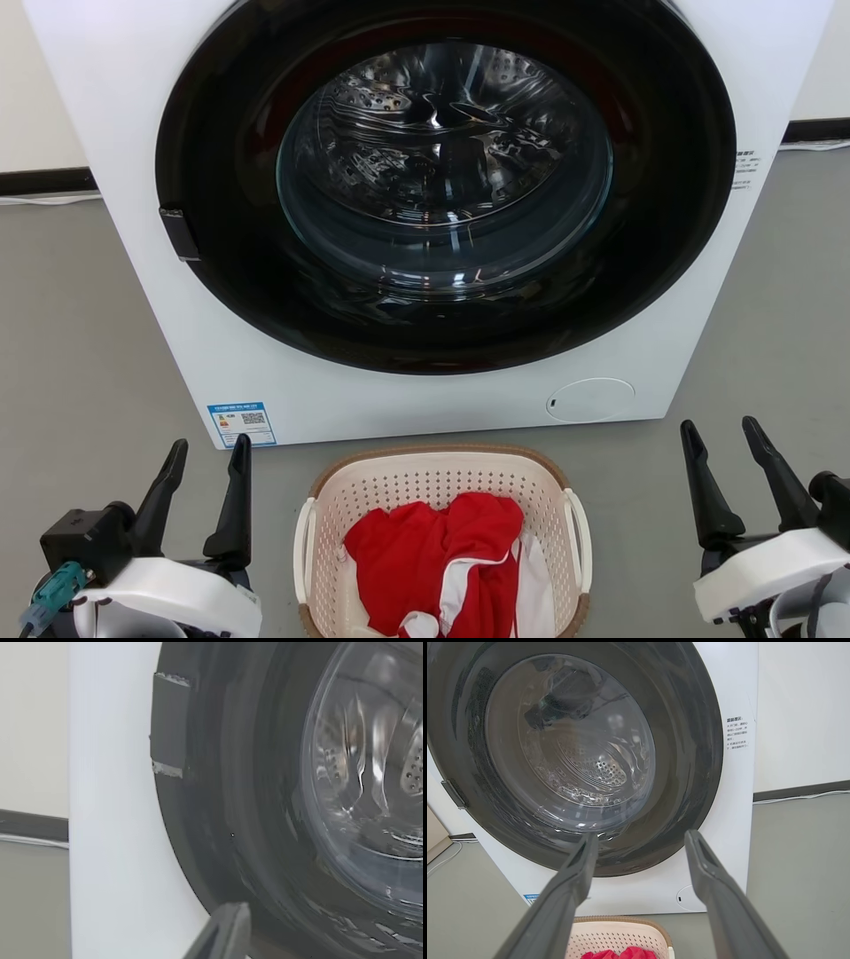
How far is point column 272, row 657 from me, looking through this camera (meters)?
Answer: 0.351
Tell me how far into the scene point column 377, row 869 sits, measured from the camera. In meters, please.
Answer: 0.450
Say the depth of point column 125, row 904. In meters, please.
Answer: 0.466
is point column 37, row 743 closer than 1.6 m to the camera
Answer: yes
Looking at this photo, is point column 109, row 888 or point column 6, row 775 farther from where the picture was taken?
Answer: point column 6, row 775
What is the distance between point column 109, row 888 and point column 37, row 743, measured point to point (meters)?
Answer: 0.876
